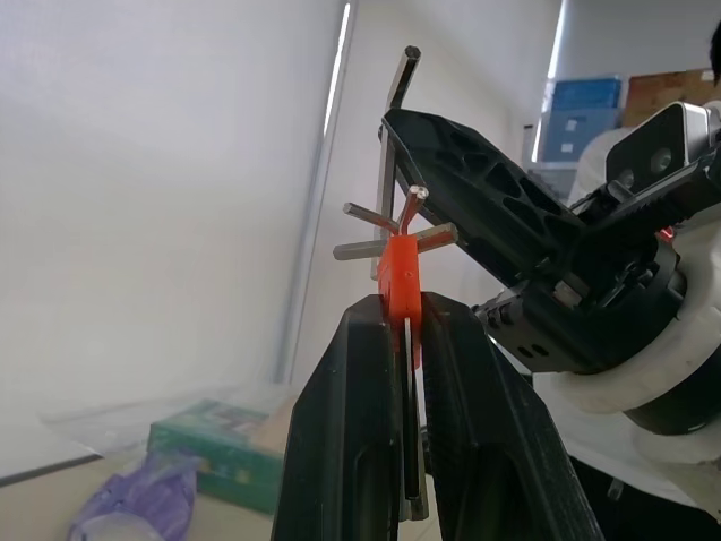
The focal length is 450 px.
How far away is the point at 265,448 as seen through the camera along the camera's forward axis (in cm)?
53.3

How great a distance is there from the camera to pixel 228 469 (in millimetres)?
530

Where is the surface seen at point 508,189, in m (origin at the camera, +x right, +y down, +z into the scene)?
(0.040, -0.022, 0.121)

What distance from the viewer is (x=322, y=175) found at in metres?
0.974

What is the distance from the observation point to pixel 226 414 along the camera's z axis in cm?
62.1

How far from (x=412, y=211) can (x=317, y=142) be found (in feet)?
2.968

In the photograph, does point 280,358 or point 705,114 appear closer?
point 705,114

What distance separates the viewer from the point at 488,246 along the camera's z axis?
12.3 centimetres

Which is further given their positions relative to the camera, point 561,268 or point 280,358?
point 280,358

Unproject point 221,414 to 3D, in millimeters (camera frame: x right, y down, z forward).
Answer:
(-195, 201, 618)

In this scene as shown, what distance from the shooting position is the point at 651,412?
130 mm

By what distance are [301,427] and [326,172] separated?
936mm

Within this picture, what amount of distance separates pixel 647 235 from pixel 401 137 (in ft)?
0.233

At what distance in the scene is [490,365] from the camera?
70 mm

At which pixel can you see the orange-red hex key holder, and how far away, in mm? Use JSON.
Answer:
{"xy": [396, 277], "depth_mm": 94}

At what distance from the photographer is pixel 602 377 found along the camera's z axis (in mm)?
127

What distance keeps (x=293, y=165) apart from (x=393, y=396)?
904 mm

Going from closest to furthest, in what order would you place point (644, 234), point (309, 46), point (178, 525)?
point (644, 234) → point (178, 525) → point (309, 46)
